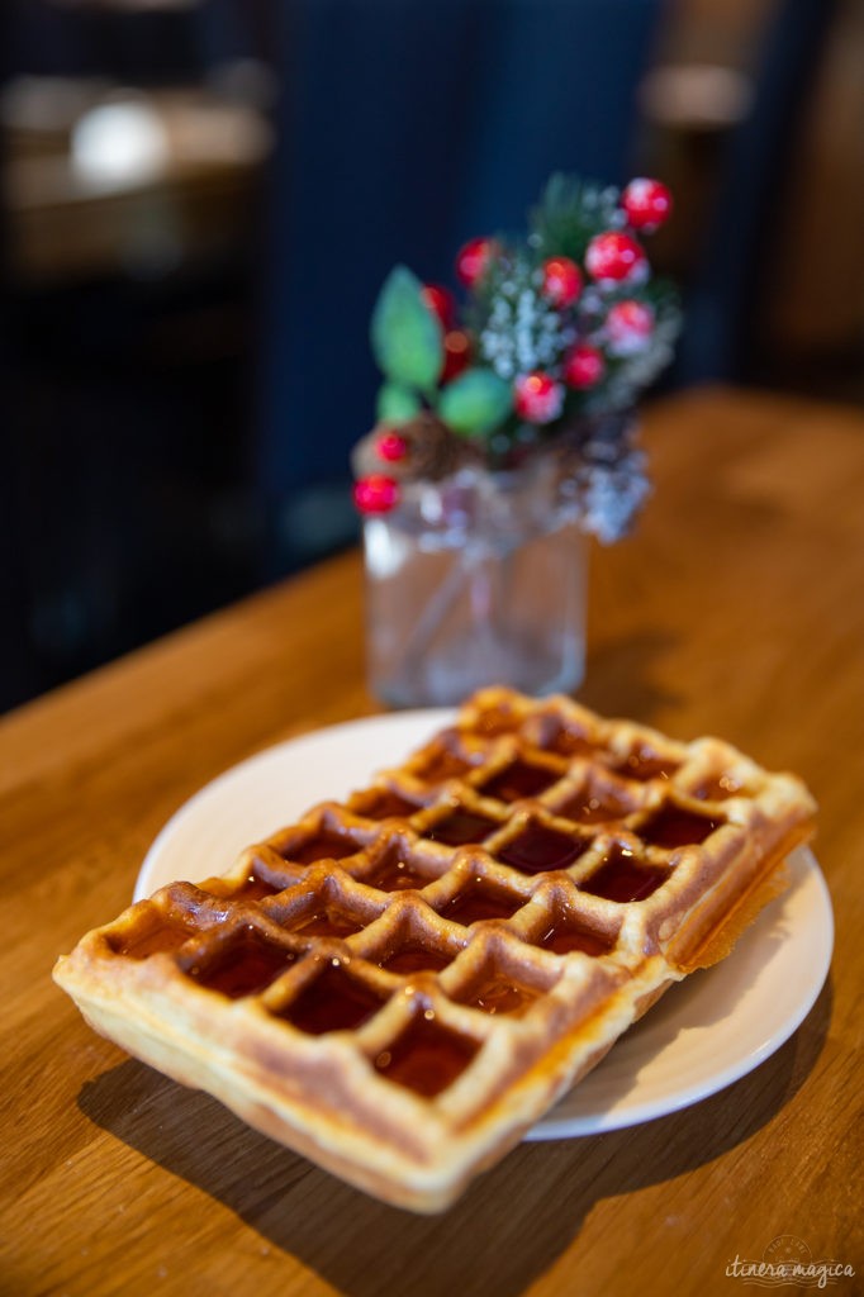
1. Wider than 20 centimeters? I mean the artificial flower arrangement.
Nope.
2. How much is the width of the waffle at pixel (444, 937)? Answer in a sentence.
A gripper closing on the waffle at pixel (444, 937) needs an opening of about 9.7 centimeters.
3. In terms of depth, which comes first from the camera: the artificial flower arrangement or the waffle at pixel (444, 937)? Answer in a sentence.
Of the artificial flower arrangement and the waffle at pixel (444, 937), the shallower in depth is the waffle.
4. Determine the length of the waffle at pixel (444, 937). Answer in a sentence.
The real-world length of the waffle at pixel (444, 937) comes to approximately 18.2 centimeters.
